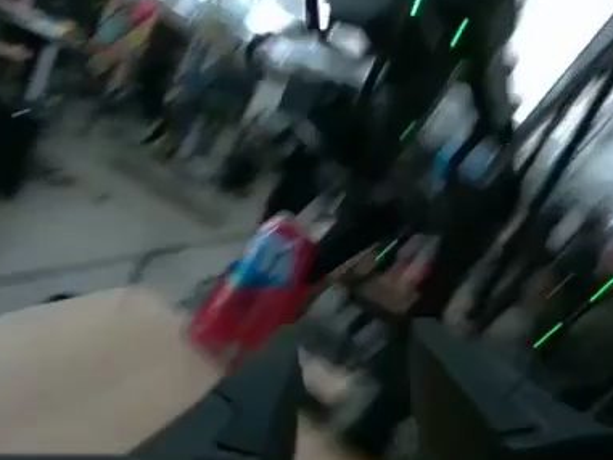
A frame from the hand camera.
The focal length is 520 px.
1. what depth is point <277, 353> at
In camera coordinates, point <277, 353> has a depth of 0.09 m.
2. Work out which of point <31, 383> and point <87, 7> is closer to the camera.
In the comparison between point <31, 383> and point <87, 7>, the closer to the camera is point <31, 383>.
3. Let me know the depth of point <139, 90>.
Point <139, 90> lies at roughly 5.40 m from the camera.
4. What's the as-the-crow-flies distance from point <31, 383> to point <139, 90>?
The distance separating point <31, 383> and point <139, 90> is roughly 5.51 m.
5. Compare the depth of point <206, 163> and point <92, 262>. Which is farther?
As for point <206, 163> and point <92, 262>, the farther away is point <206, 163>.
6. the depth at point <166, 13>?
As far as I can tell, point <166, 13> is 5.21 m from the camera.
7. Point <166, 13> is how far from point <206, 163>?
The direct distance between point <206, 163> and point <166, 13> works out to 1.53 m.
